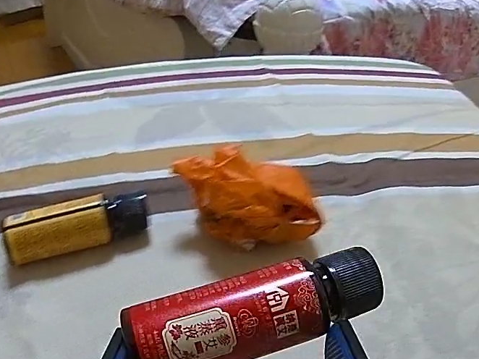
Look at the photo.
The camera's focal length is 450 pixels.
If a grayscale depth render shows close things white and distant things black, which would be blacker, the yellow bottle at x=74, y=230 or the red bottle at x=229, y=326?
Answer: the yellow bottle
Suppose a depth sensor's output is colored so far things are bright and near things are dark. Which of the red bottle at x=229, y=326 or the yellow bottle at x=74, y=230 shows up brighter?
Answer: the yellow bottle
